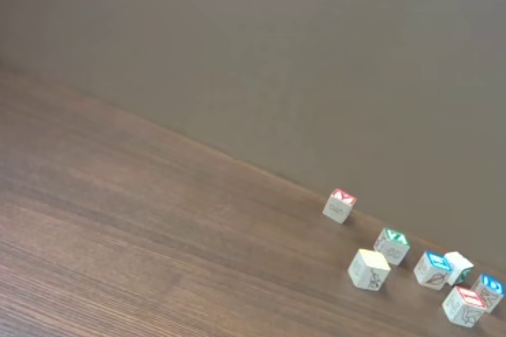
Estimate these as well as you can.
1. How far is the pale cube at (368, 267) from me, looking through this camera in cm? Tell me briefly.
The z-distance from the camera to the pale cube at (368, 267) is 45.9 centimeters.
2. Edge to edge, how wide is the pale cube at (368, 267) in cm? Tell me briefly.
The width of the pale cube at (368, 267) is 3.9 centimeters.
